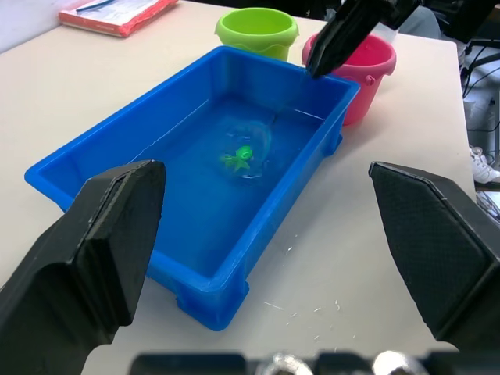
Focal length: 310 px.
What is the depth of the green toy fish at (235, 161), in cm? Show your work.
Actual size ≈ 3.0 cm
Edges: (226, 166), (252, 154)
Apparent size = √((252 - 226)² + (166 - 154)²) = 29 px
Distance from the camera = focal length · actual size / apparent size = 310 · 3.0 / 29 = 32.1 cm
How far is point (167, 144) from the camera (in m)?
0.33
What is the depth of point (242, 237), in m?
0.17
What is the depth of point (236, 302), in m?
0.21
